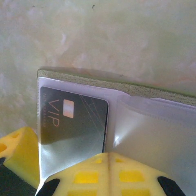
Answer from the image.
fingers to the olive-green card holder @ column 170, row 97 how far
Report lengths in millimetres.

50

